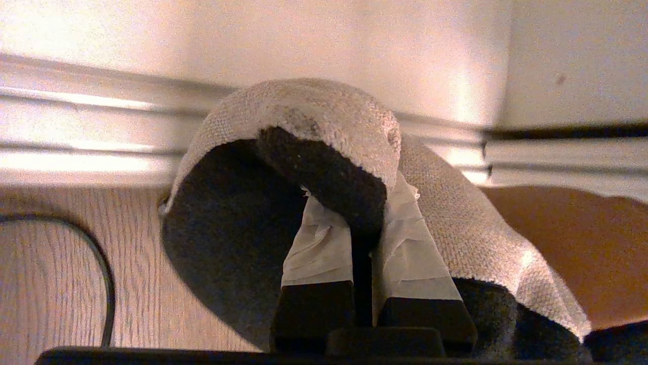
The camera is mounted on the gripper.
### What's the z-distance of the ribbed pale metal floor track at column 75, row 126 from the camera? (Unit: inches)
14.1 inches

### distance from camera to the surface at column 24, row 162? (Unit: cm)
33.6 centimetres

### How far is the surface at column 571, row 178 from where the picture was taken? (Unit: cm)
47.5 centimetres

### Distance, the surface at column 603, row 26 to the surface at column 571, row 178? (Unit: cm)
20.8 centimetres

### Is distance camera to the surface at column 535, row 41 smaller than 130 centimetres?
Yes

